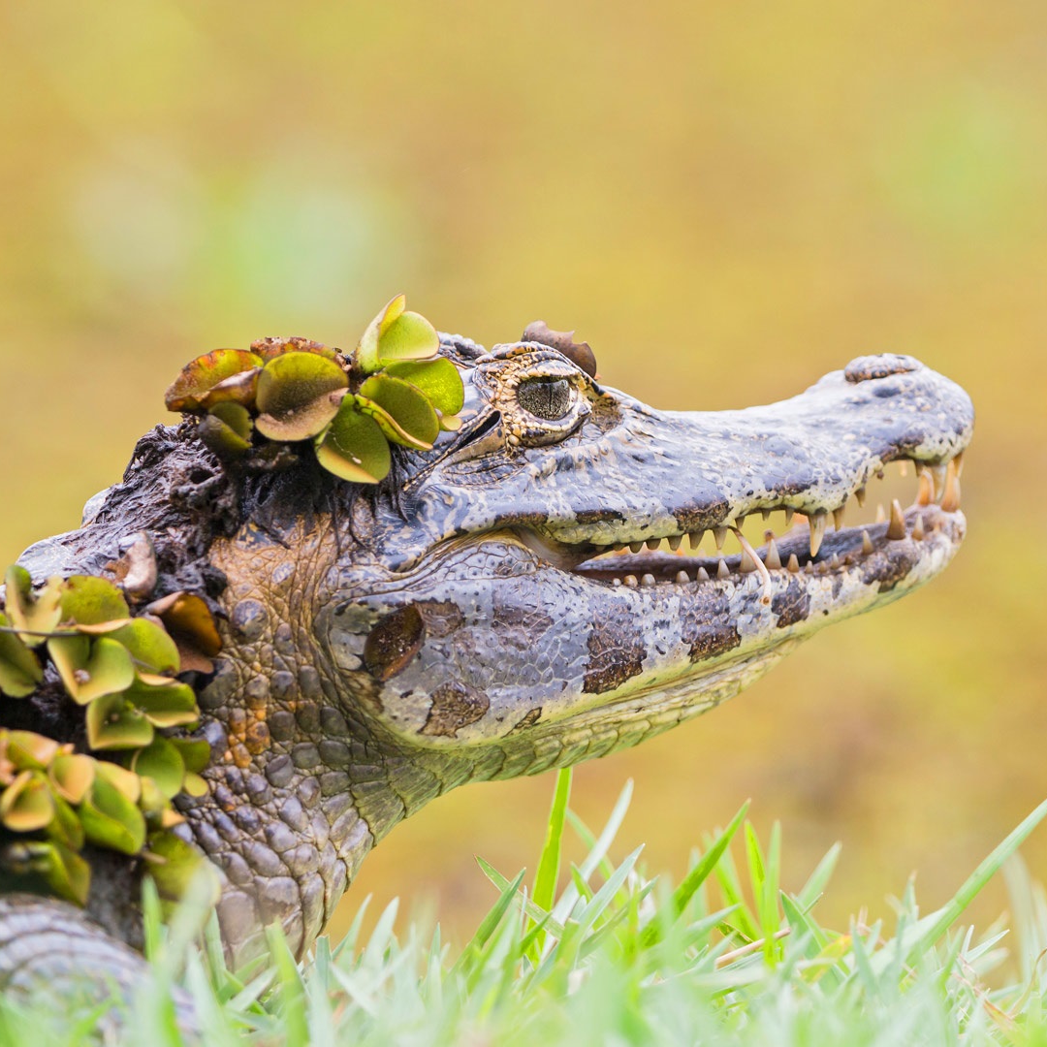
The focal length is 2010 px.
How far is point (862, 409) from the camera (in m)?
0.686
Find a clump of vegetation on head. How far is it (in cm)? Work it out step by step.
Position in the image: (326, 396)
Edges: (170, 406), (460, 388)
Apparent size = sqrt((460 - 170)**2 + (406 - 388)**2) = 291 px
Real size ~ 8.5 cm
Depth = focal length * real size / apparent size = 2010 * 8.5 / 291 = 58.7 cm
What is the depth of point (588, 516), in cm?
62.0
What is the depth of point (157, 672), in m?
0.562
